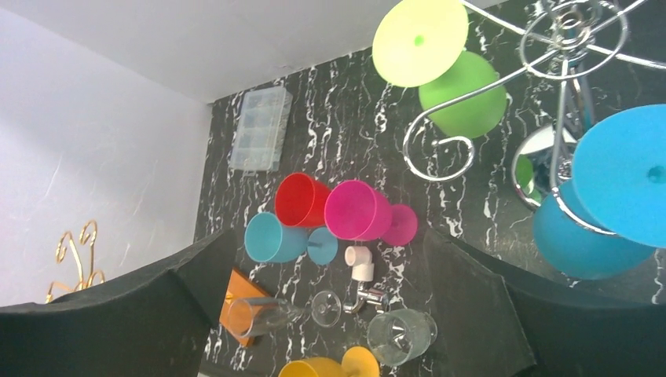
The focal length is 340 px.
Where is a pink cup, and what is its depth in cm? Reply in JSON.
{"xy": [361, 217], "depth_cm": 51.5}
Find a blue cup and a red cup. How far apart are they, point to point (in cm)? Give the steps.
Blue cup: at (267, 237), depth ≈ 59.6 cm
Red cup: at (301, 196), depth ≈ 57.7 cm
Offset in the image plane ≈ 9.5 cm
Depth offset = 59.6 - 57.7 = 1.9 cm
Total distance = √(offset in the image plane² + depth offset²) = √(9.5² + 1.9²) = 9.7 cm
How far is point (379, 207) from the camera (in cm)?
45.9
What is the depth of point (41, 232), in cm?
71.9
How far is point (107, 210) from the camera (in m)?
0.825
